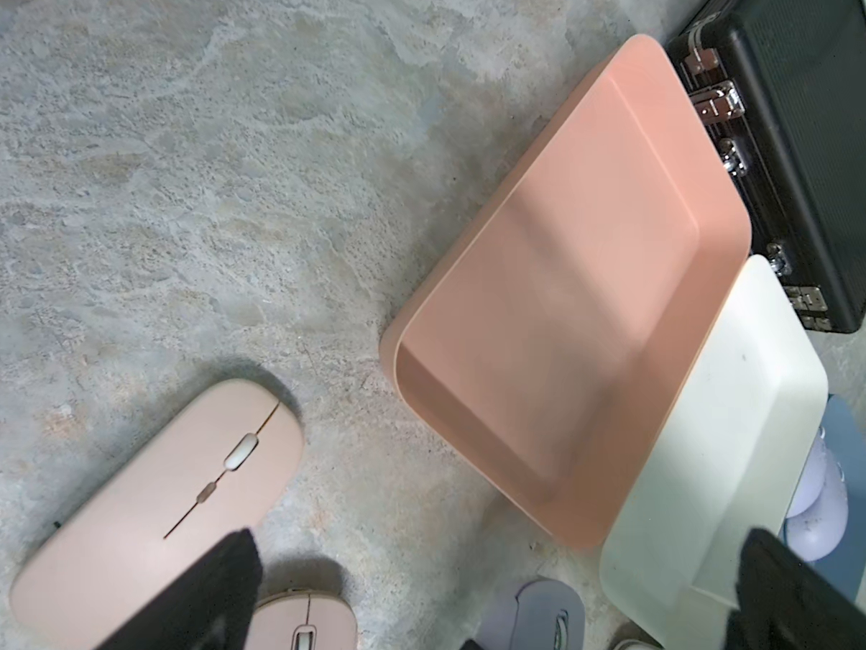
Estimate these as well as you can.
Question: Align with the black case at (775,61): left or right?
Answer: right

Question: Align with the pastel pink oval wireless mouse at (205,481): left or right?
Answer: left

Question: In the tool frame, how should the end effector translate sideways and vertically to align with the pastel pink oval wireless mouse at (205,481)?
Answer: left 0.122 m, down 0.076 m

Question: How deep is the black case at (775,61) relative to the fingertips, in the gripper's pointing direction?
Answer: 0.323 m

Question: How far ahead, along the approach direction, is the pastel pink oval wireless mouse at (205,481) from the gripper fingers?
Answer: 0.082 m

